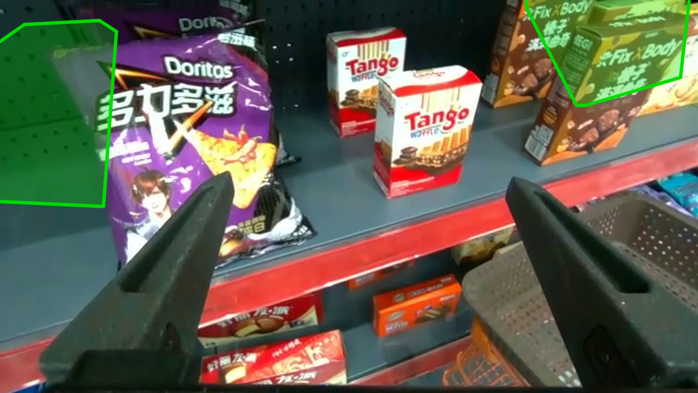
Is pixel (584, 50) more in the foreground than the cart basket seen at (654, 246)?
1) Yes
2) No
1
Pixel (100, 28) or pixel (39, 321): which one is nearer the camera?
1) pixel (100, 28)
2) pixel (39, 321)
2
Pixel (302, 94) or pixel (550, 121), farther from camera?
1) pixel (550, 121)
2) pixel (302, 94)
2
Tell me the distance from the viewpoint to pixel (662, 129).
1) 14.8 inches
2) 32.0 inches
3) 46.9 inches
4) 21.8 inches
4
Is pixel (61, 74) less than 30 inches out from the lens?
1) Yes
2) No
1
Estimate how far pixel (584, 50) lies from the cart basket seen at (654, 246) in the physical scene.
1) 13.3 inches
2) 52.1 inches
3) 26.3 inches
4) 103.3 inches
1
